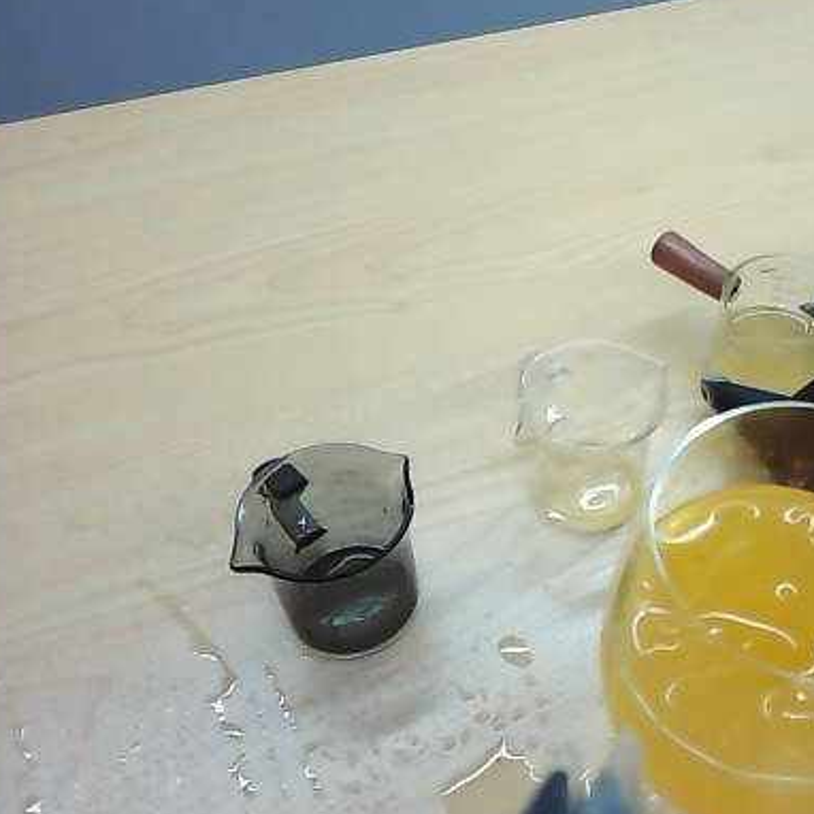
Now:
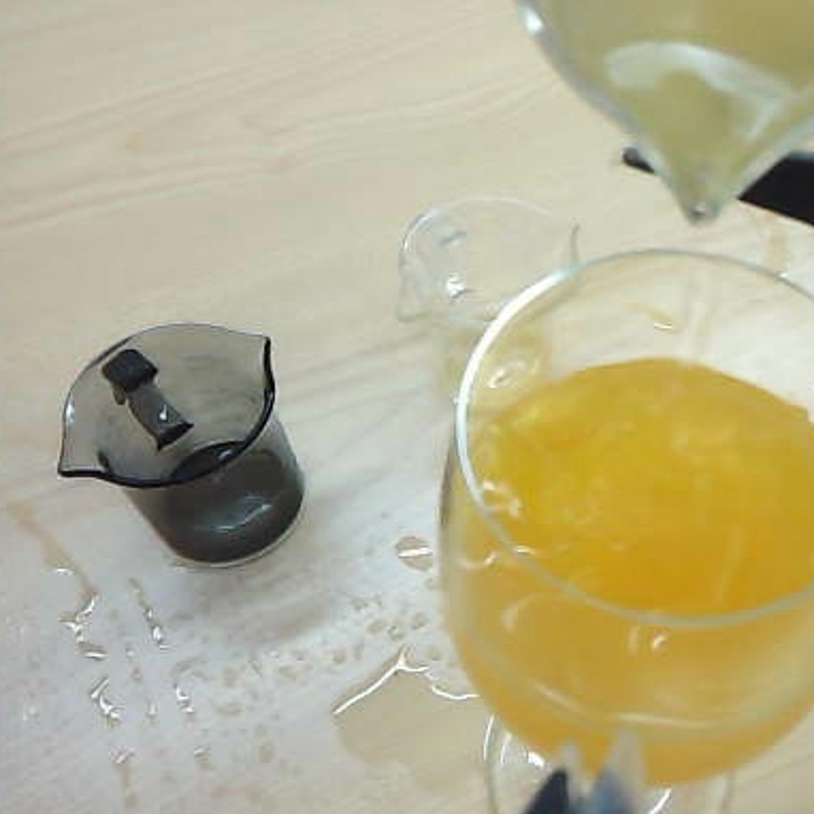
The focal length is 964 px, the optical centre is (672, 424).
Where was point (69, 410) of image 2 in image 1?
[241, 512]
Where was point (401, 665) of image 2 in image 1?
[503, 753]
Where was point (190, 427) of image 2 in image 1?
[324, 532]
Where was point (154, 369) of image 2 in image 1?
[305, 481]
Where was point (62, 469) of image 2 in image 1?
[233, 565]
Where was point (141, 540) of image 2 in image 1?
[277, 631]
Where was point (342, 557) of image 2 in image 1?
[451, 652]
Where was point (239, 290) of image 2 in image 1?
[363, 414]
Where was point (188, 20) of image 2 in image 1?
[320, 179]
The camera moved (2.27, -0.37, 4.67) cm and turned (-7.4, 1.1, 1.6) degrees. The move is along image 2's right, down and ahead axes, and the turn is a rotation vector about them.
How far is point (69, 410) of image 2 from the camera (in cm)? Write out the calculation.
Same point in image 1: (241, 512)
Lens distortion: small
Without the rotation = (241, 512) rotated by (7.4, -1.1, -1.6) degrees = (221, 400)
Shift in x = 221 - 69 = 152 px
Pixels from centre = 221 - 672 = -451 px
Depth = (focal length · move right - pixels from centre · move ahead) / shift = (964 · 2.27 - (-451) · 4.67) / 152 = (2188.28 - (-2106.17)) / 152 = 4294.45 / 152 = 28.3 cm
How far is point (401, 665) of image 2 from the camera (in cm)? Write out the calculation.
Same point in image 1: (503, 753)
Lens distortion: small
Without the rotation = (503, 753) rotated by (7.4, -1.1, -1.6) degrees = (497, 625)
Shift in x = 497 - 401 = 96 px
Pixels from centre = 497 - 672 = -175 px
Depth = (focal length · move right - pixels from centre · move ahead) / shift = (964 · 2.27 - (-175) · 4.67) / 96 = (2188.28 - (-817.25)) / 96 = 3005.53 / 96 = 31.3 cm
